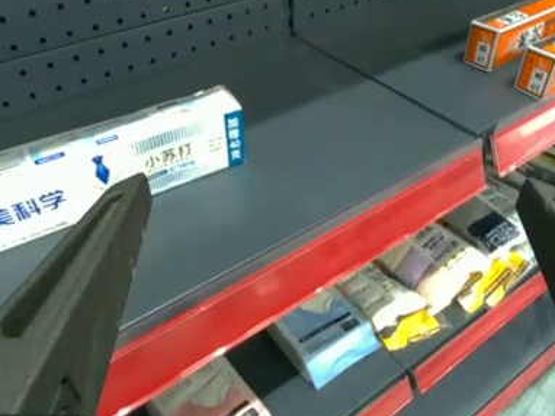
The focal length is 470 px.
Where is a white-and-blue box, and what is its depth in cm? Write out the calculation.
Pixel: (323, 335)
Opposite edges: (291, 360), (359, 313)
Apparent span = √((359 - 291)² + (360 - 313)²) = 83 px
Physical span ≈ 12.8 cm
Distance = focal length · physical span / apparent span = 470 · 12.8 / 83 = 72.5 cm
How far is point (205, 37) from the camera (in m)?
0.56
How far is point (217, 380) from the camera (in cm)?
67.3
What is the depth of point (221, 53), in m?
0.58
